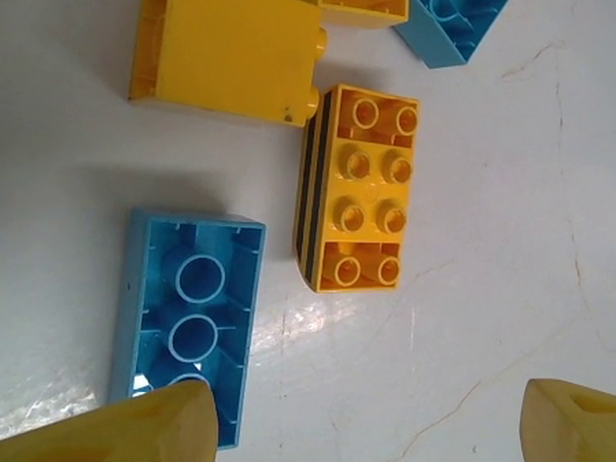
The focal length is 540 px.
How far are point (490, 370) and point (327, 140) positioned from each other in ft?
0.462

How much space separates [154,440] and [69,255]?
0.089m

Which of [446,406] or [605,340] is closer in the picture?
[446,406]

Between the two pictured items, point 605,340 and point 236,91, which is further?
point 605,340

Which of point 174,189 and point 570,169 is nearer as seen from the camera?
point 174,189

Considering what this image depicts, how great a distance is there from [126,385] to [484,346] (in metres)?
0.155

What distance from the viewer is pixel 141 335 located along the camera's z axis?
147mm

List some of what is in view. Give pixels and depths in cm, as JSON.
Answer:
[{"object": "table", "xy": [605, 222], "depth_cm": 26.4}, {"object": "blue brick", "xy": [187, 318], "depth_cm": 14.5}, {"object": "orange brick", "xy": [358, 188], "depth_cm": 16.6}]

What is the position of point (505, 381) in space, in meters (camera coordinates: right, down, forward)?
(0.091, 0.070, 0.245)

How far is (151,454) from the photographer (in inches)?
2.88

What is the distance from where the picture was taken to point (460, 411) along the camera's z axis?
0.766 feet

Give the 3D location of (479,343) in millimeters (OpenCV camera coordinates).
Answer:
(75, 49, 232)

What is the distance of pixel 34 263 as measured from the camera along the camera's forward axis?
5.74 inches

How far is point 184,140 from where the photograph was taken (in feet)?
0.519

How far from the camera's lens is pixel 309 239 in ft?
0.559

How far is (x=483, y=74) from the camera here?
0.684ft

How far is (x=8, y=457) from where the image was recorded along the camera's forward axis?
0.072 metres

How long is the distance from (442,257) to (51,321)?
5.43 inches
